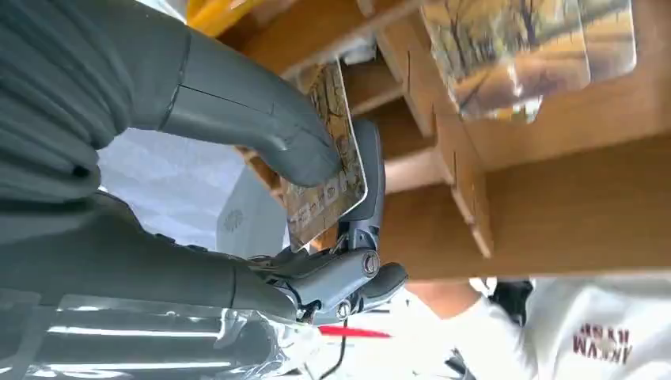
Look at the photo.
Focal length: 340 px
* **the surface at x=449, y=321 z-depth:** 0.634 meters.
* **shallower of the surface at x=136, y=199 and the surface at x=528, y=330:** The surface at x=528, y=330.
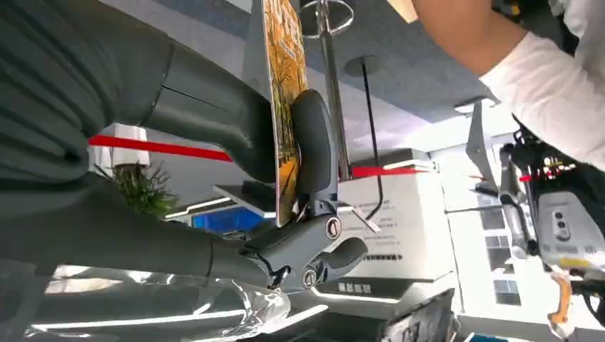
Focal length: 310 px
* **the surface at x=556, y=58 z-depth:** 0.510 meters.
* **shallower of the surface at x=549, y=16 and the surface at x=568, y=72:** The surface at x=568, y=72.
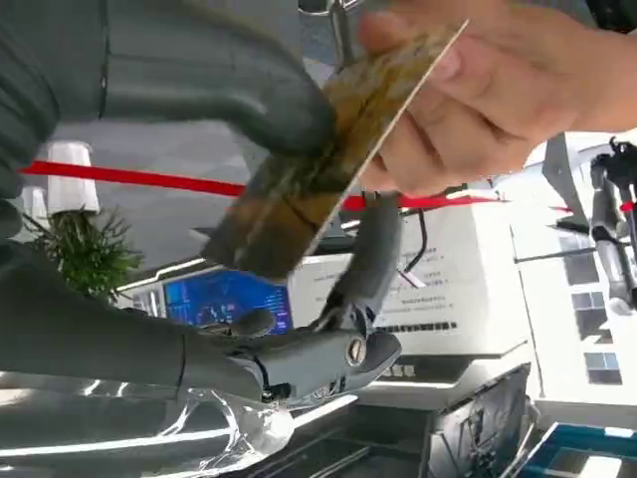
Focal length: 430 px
* **the surface at x=630, y=220 z-depth:** 1.740 meters.
* **shallower of the surface at x=73, y=132 and the surface at x=512, y=181:** The surface at x=73, y=132.
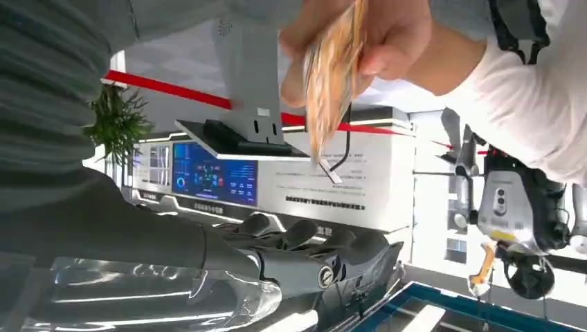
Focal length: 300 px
* **the surface at x=491, y=250 z-depth:** 1.592 meters.
* **shallower of the surface at x=516, y=268 and the surface at x=393, y=250:** The surface at x=516, y=268.
